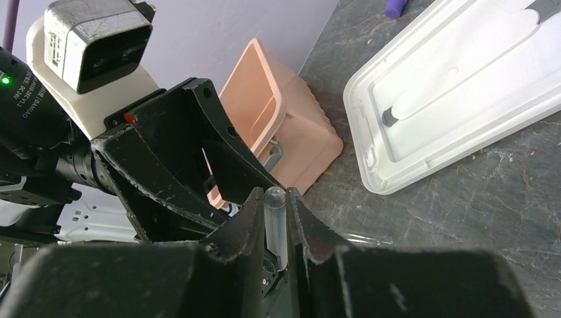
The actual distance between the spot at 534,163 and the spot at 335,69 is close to 36.6 cm.
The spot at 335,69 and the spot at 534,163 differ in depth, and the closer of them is the spot at 534,163.
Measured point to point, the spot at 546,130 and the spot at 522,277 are 12.7 cm apart.
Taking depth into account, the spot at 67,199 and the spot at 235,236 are 24.9 cm apart.
